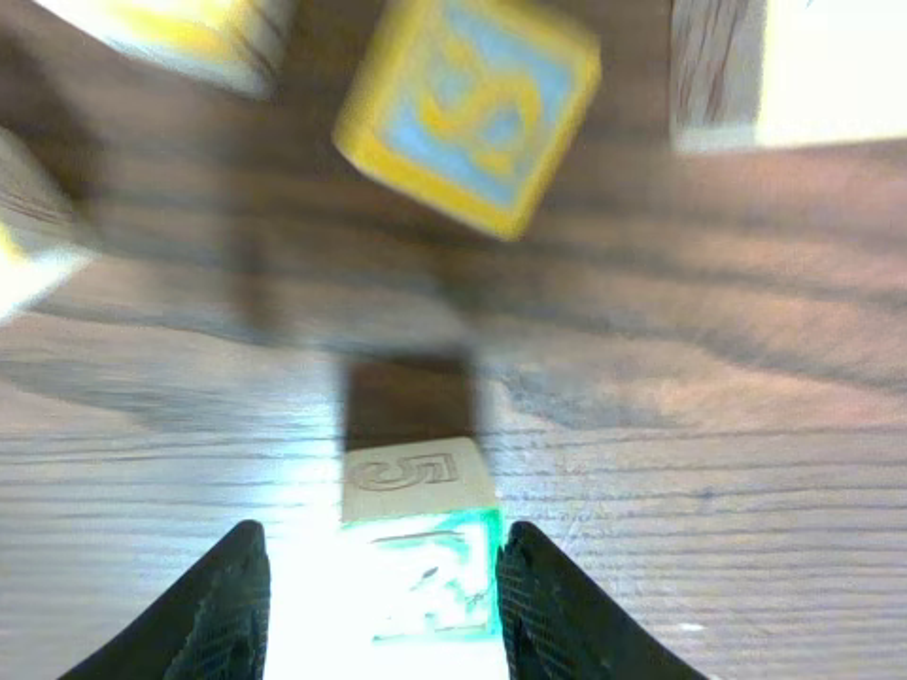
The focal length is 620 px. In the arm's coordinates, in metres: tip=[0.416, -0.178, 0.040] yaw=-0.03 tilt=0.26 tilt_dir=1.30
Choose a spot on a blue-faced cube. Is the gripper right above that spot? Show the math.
Blue-faced cube: pixel (418, 509)
Going straight down, the gripper lands at: (368, 517)
Offset right in the image ≈ 0.009 m
Offset up in the image ≈ 0.001 m
Image right, in the arm's axes = (cos(yaw), sin(yaw)) = (cos(-0.03), sin(-0.03)) = (1.000, -0.030)
Image up, in the arm's axes = (-sin(yaw), cos(yaw)) = (0.030, 1.000)
Move = offset right * image right + offset up * image up = 0.009 * (1.000, -0.030) + 0.001 * (0.030, 1.000) = (0.009, 0.001) m
Goal = tip + move = (0.416, -0.178) + (0.009, 0.001) = (0.425, -0.177) m
Distance to move = sqrt(0.009^2 + 0.001^2) = 0.009 m
Lined up (within 0.02 m)? 0.009 < 0.02, so yes
